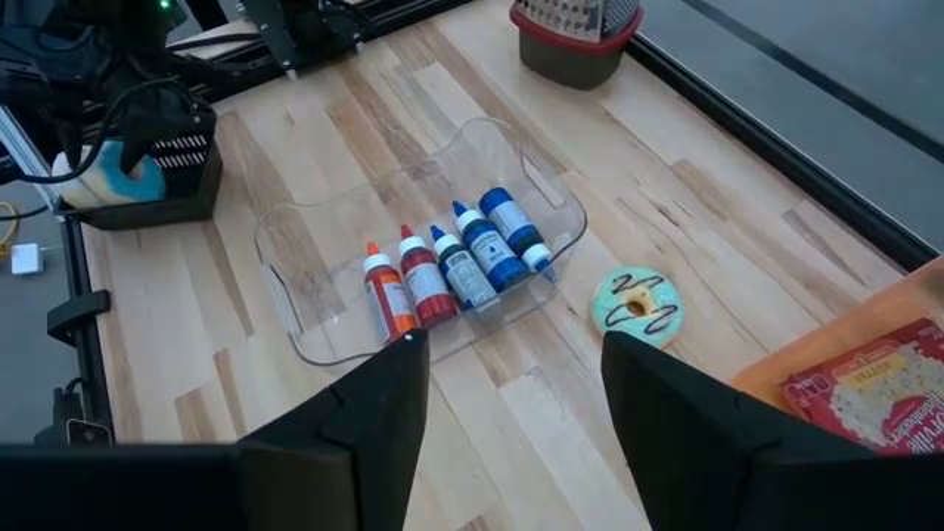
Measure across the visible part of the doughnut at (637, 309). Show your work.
True span ≈ 7.8 cm
Edges: (597, 293), (683, 315)
Span in pixels = √((683 - 597)² + (315 - 293)²) = 89 px
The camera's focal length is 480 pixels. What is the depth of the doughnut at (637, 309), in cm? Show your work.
Depth = focal length · true span / span in pixels = 480 · 7.8 / 89 = 42.1 cm
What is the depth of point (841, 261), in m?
0.481
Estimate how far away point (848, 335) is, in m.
0.413
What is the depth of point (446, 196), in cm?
55.6
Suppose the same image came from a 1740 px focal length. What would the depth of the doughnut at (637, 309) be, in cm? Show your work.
Depth = focal length · true span / span in pixels = 1740 · 7.8 / 89 = 152.5 cm
